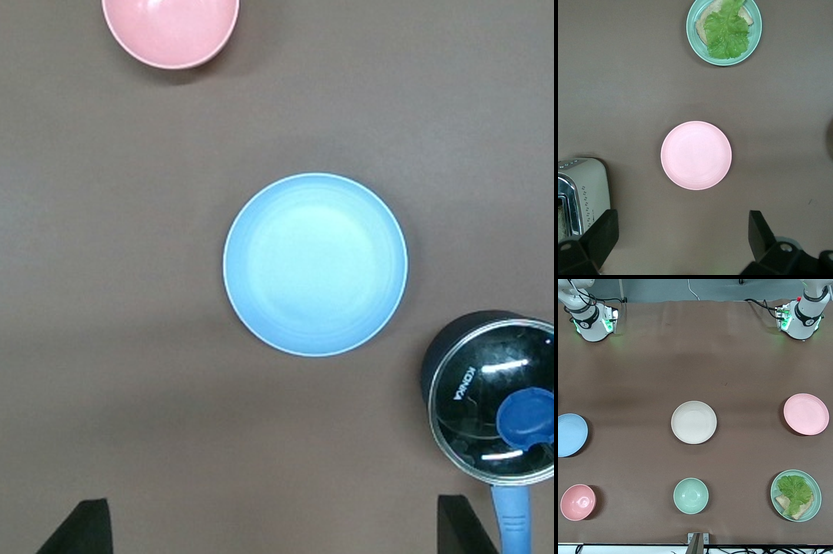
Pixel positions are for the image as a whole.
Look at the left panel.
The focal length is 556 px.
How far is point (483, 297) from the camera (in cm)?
62.6
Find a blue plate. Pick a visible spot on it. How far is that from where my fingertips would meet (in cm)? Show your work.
Where the fingertips would meet: at (275, 507), depth ≈ 16.4 cm
Blue plate: at (317, 264), depth ≈ 62.4 cm
Ahead = object depth - fingertip depth = 62.4 - 16.4 = 46.0 cm
Right of the fingertips ≈ 1.7 cm
Down from the fingertips ≈ -10.6 cm
Distance = sqrt(ahead^2 + right^2 + down^2) = sqrt(46.0^2 + 1.7^2 + (-10.6)^2) = 47.2 cm
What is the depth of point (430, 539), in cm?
67.2
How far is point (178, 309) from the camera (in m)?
0.644
